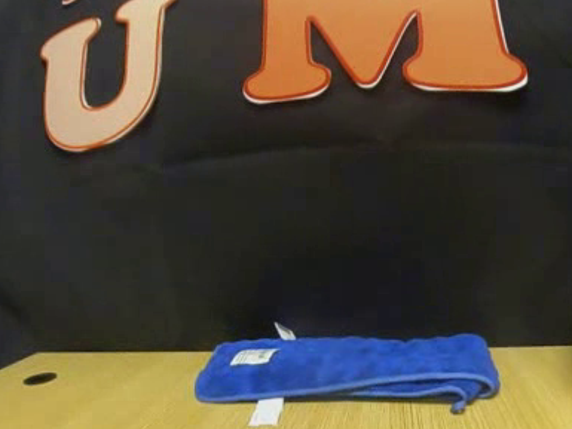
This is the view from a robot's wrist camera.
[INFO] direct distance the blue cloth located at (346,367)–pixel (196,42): 618mm
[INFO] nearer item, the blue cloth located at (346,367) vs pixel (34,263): the blue cloth located at (346,367)
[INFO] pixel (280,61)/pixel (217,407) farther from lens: pixel (280,61)
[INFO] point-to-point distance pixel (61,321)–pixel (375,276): 618mm
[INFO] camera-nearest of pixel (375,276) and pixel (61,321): pixel (375,276)
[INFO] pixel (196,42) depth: 741mm
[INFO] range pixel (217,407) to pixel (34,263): 578mm
